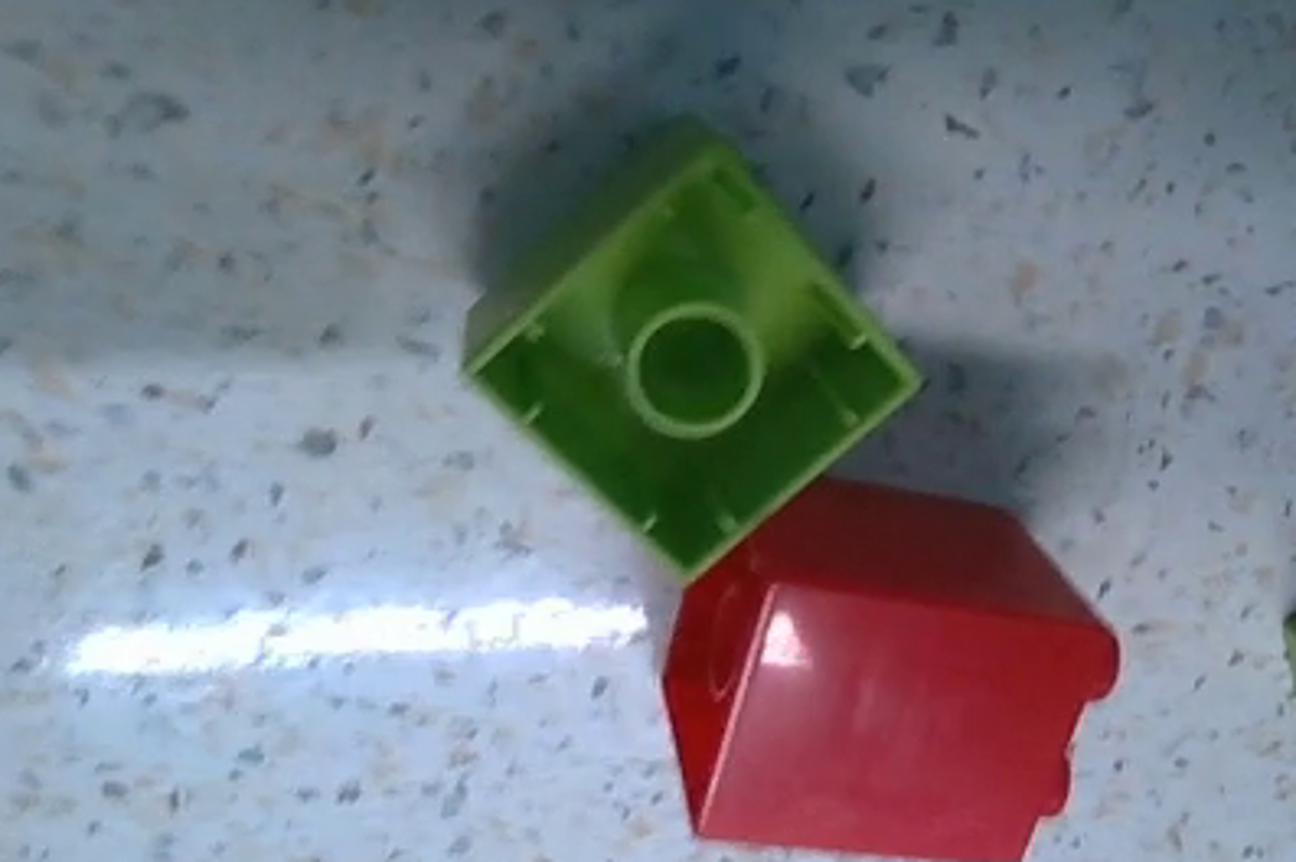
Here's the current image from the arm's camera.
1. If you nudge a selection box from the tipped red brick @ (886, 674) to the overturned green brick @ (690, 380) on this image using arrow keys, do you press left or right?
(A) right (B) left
B
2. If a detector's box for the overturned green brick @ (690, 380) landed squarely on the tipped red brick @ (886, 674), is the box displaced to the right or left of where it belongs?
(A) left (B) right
B
